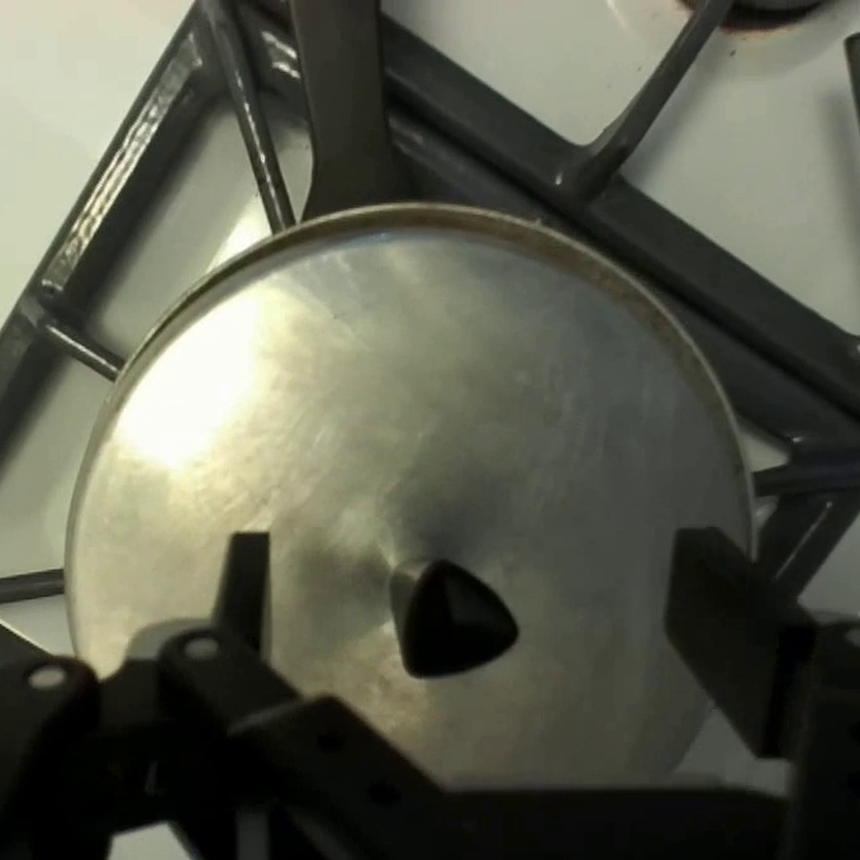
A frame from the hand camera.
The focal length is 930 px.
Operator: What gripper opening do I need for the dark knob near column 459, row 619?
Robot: 2.1cm
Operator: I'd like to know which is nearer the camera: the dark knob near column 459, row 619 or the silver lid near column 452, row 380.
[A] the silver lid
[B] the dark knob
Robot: B
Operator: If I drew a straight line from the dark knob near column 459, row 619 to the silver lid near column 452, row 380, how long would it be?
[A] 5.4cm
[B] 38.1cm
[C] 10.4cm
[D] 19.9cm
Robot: A
